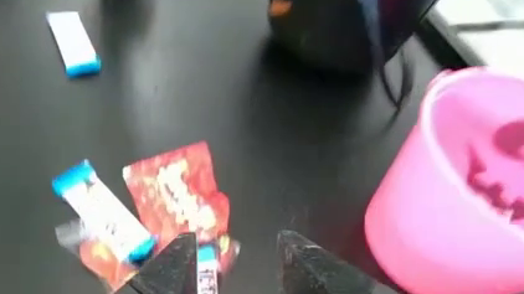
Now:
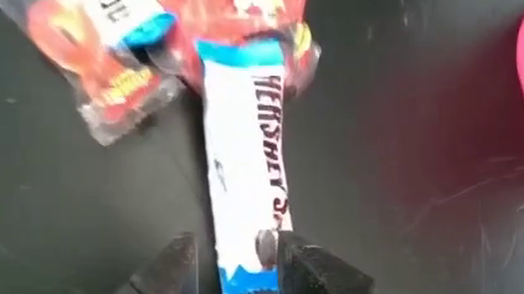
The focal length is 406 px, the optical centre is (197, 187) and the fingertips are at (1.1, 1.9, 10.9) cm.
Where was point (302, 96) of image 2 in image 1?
[229, 276]
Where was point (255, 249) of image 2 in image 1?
out of view
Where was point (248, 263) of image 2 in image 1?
out of view
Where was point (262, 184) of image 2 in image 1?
out of view
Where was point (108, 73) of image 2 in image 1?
[122, 275]
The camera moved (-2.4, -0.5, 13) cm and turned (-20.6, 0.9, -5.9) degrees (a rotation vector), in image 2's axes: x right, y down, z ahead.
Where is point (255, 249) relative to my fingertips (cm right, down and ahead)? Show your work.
Match in image 1: out of view, so can't triangulate
Depth by eye ≈ 12.6 cm
Right of the camera = (x - centre x) × depth / focal length = (255 - 197) × 12.6 / 406 = 1.8 cm
Down from the camera = (y - centre y) × depth / focal length = (249 - 187) × 12.6 / 406 = 1.9 cm
From the fingertips = (right, down, depth) - fingertips = (1.8, 1.9, 12.6) - (1.1, 1.9, 10.9) = (0.7, 0.0, 1.7) cm
Between the fingers? no
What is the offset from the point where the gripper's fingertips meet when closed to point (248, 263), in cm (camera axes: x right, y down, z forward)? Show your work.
Match in image 1: out of view, so can't triangulate
Depth by eye ≈ 12.6 cm
Right of the camera = (x - centre x) × depth / focal length = (248 - 197) × 12.6 / 406 = 1.6 cm
Down from the camera = (y - centre y) × depth / focal length = (263 - 187) × 12.6 / 406 = 2.4 cm
From the fingertips = (right, down, depth) - fingertips = (1.6, 2.4, 12.6) - (1.1, 1.9, 10.9) = (0.5, 0.5, 1.7) cm
Between the fingers? maybe
